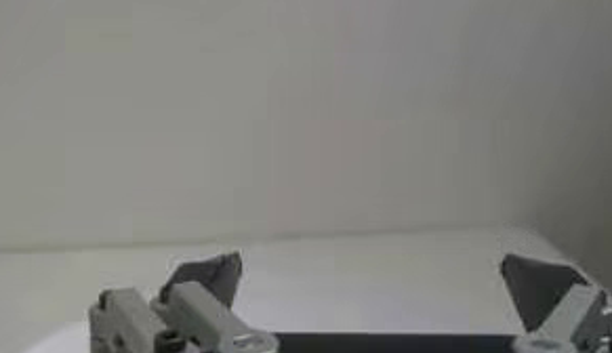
the depth at the spot at pixel (72,167)? No need to be exact. Use a full sentence.
The spot at pixel (72,167) sits 27 inches from the camera.

In the actual world, the spot at pixel (278,225) is how far from the spot at pixel (22,177)? No need to be exact. Use a full sentence.
Measured point to point, the spot at pixel (278,225) and the spot at pixel (22,177) are 10 inches apart.

Camera distance of the spot at pixel (22,177)? No need to be exact. Use a full sentence.
The spot at pixel (22,177) sits 27 inches from the camera.

Range to the spot at pixel (238,227)? No need to be exact. Use a full sentence.
The range from the camera to the spot at pixel (238,227) is 28 inches.

Which sits in front relative to the camera, the spot at pixel (278,225) or the spot at pixel (430,288)? Use a full sentence.
Out of the spot at pixel (278,225) and the spot at pixel (430,288), closest to the camera is the spot at pixel (430,288).

Report the depth value at the spot at pixel (329,259). No need to be exact. Use a full sentence.
From where the picture was taken, the spot at pixel (329,259) is about 26 inches away.

Taking 43 inches as the threshold, is the spot at pixel (512,118) beyond it from the camera?
Nope

Find the real distance, not the image one, between the spot at pixel (238,227) and the spot at pixel (329,259). No need to be exact. Use a full sentence.
Taking depth into account, the spot at pixel (238,227) and the spot at pixel (329,259) are 4 inches apart.

